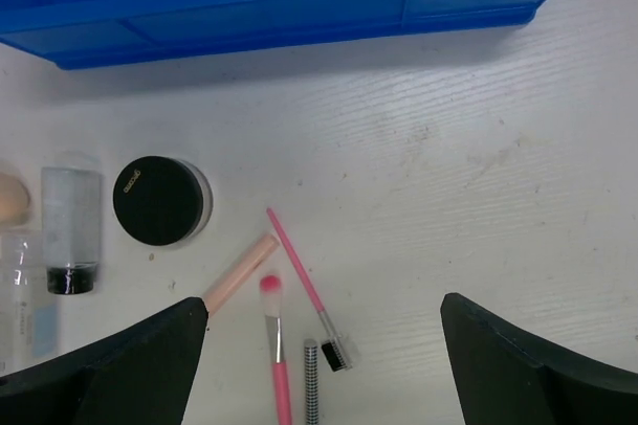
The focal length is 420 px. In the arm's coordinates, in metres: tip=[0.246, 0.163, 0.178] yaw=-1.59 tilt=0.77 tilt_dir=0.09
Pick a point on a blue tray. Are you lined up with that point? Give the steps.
Blue tray: at (75, 31)
Where the gripper would land if lowered straight down: (354, 254)
Error right in the picture ≈ -0.155 m
Error up in the picture ≈ 0.137 m
Picture right, in the arm's axes = (cos(yaw), sin(yaw)) = (cos(-1.59), sin(-1.59)) = (-0.019, -1.000)
Picture up, in the arm's axes = (-sin(yaw), cos(yaw)) = (1.000, -0.019)
Move = error right × picture right + error up × picture up = -0.155 × (-0.019, -1.000) + 0.137 × (1.000, -0.019) = (0.140, 0.152) m
Goal = tip + move = (0.246, 0.163) + (0.140, 0.152) = (0.386, 0.315) m
Distance to move = √(0.140² + 0.152²) = 0.207 m
Lined up (within 0.02 m)? 0.207 ≥ 0.02, so no
